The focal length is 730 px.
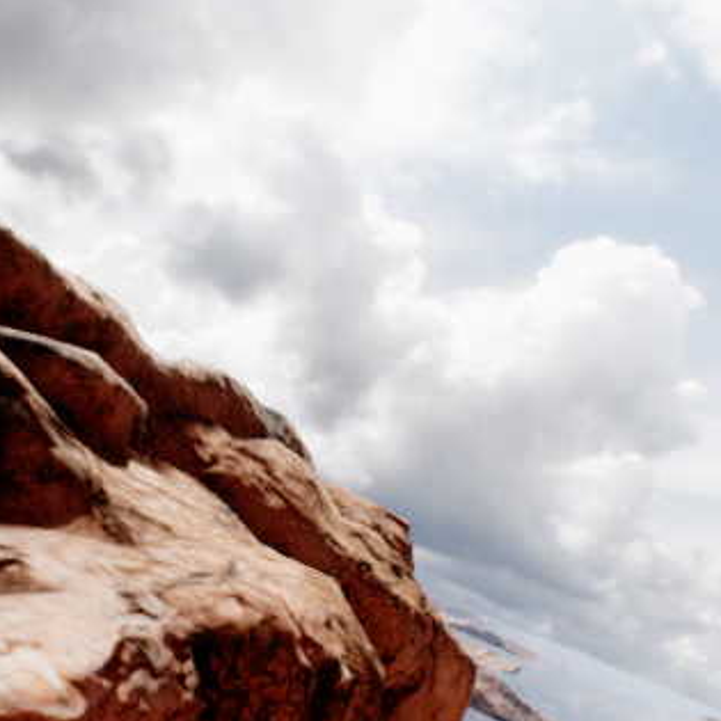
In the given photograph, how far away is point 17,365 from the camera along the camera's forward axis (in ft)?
72.6

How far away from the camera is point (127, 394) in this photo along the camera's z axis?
86.6 ft

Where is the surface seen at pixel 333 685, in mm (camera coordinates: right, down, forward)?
(-786, 8742, 18724)

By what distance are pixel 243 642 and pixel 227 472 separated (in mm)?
13796

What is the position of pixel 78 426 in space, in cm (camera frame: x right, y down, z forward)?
(-951, 228, 2331)

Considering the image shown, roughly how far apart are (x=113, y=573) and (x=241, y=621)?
3.56 metres

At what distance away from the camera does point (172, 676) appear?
15.2 metres

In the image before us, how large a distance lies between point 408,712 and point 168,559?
73.9 ft

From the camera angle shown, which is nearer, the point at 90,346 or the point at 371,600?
the point at 90,346

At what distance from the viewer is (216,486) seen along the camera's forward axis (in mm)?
30194

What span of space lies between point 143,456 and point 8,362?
26.0 feet

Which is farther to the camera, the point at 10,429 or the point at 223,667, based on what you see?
the point at 10,429

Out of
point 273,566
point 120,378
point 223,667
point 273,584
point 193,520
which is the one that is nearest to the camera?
point 223,667

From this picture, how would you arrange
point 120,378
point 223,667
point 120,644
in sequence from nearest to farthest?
point 120,644 → point 223,667 → point 120,378

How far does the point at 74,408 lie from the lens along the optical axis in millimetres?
24317

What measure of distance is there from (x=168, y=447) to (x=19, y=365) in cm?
871

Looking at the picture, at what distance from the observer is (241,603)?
1849 cm

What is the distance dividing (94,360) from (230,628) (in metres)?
12.2

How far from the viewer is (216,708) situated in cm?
1591

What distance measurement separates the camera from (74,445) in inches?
834

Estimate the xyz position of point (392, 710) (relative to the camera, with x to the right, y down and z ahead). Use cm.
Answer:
(150, 1787, 3581)

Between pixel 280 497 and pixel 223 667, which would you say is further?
pixel 280 497

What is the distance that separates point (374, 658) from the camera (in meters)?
22.6
